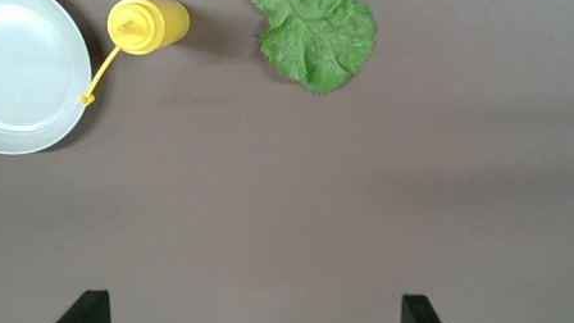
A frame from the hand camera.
* **fingertip-to-leaf distance:** 41.0 centimetres
